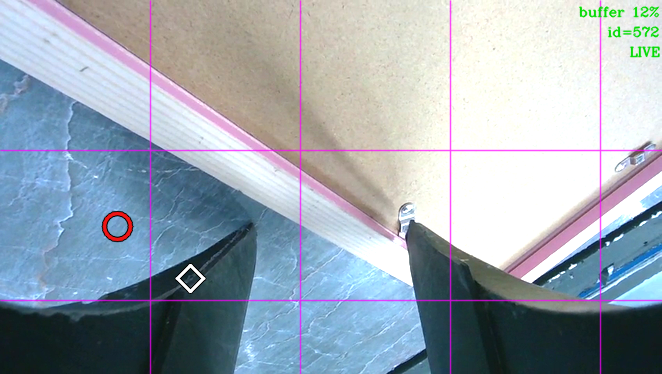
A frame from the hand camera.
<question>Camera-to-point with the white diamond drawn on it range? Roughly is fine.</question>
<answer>Roughly 3 inches.</answer>
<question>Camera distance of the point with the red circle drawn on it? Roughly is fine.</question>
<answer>I'd say 5 inches.</answer>
